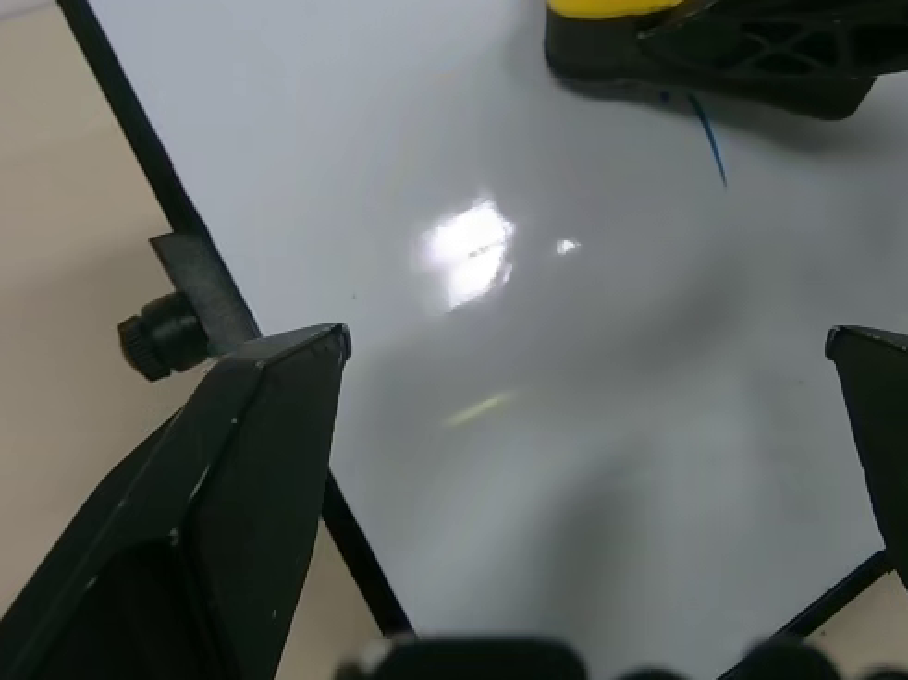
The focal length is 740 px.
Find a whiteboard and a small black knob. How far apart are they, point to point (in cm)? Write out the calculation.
Whiteboard: at (592, 451), depth ≈ 14.4 cm
Small black knob: at (165, 339), depth ≈ 12.7 cm
Offset across the image ≈ 7.9 cm
Depth offset = 14.4 − 12.7 = 1.7 cm
Straight-line distance = √(offset across the image² + depth offset²) = √(7.9² + 1.7²) = 8.1 cm
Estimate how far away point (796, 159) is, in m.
0.170
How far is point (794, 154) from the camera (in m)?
0.170
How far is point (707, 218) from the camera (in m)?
0.162
